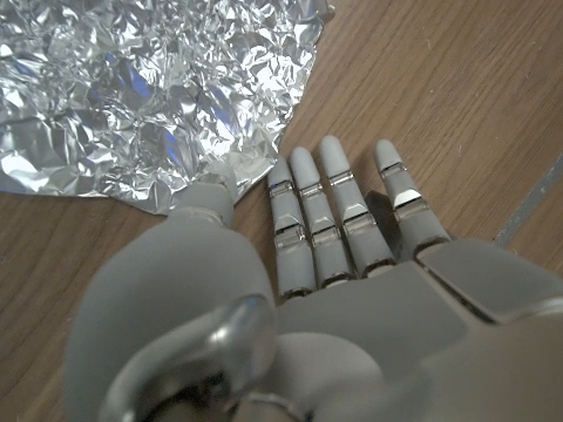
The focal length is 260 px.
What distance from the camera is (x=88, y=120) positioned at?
0.497ft

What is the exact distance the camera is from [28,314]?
175 mm

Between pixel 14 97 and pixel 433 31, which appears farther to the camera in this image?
pixel 433 31

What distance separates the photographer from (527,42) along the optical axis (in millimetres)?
200

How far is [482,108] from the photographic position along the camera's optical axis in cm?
20.6

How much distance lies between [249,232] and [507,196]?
0.799ft

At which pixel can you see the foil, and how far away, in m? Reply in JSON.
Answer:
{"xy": [112, 94], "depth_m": 0.152}

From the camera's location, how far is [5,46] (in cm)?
14.2

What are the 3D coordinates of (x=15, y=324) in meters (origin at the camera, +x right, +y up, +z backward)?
(-0.163, -0.065, -0.175)

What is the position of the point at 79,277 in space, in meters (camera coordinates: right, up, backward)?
(-0.127, -0.039, -0.176)

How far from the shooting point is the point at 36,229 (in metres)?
0.166

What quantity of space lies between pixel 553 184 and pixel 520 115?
8.5 centimetres

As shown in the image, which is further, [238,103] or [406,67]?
[406,67]

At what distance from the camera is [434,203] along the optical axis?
216mm

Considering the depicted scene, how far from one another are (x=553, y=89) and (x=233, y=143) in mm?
282

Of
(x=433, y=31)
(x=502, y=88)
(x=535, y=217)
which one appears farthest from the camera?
(x=535, y=217)

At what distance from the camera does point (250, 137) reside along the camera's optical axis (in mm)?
165

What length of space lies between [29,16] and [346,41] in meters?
0.170
